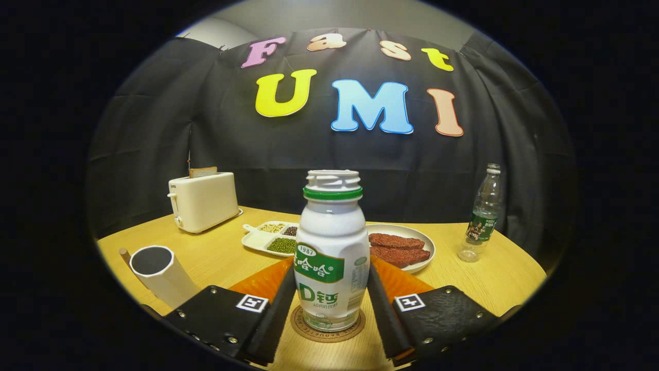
Prompt: What's the range from the camera to the spot at pixel x=347, y=168? Tell me briefly.
Response: Roughly 69.7 centimetres from the viewpoint.

Prompt: distance from camera to the spot at pixel x=236, y=111? Tell me briefly.
Response: Approximately 73.7 centimetres.

Prompt: Distance from camera: which is greater, the spot at pixel x=277, y=88 or the spot at pixel x=233, y=228? Tell me briefly.
Response: Farther: the spot at pixel x=277, y=88

